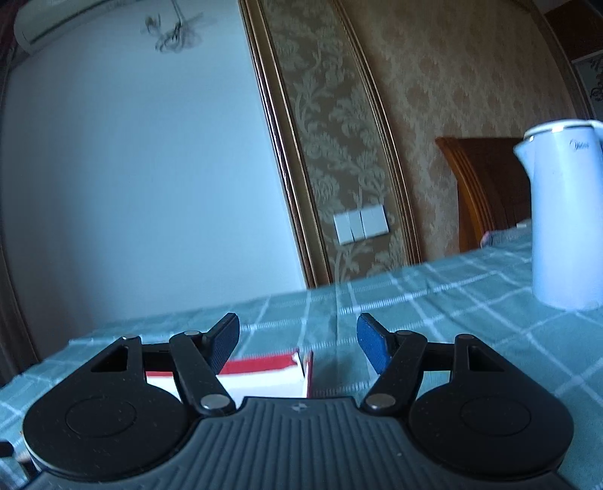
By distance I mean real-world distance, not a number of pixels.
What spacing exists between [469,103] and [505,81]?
47.8 cm

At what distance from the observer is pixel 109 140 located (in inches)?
31.58

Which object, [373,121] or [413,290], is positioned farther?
[373,121]

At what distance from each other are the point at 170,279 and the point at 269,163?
0.507 metres

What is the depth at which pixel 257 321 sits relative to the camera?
1.691 feet

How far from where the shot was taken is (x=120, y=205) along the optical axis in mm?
831

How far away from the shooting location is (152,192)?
0.845m

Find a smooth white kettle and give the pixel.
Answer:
(562, 218)

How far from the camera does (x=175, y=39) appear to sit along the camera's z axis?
2.619 feet

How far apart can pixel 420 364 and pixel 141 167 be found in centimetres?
100.6

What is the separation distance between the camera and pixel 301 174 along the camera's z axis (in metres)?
0.831

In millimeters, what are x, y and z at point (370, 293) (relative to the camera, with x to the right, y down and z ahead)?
(135, 79, 515)

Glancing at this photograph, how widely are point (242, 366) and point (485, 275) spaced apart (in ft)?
1.429

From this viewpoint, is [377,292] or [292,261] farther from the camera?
[292,261]

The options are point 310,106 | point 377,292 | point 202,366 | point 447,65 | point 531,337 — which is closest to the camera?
point 202,366

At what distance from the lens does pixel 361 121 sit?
86.4 cm

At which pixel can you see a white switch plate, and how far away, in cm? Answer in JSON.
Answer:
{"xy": [360, 224], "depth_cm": 87.8}

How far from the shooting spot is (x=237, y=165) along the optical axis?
2.871ft

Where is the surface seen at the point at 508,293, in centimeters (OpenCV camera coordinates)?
(31.5, 6.4, 33.5)
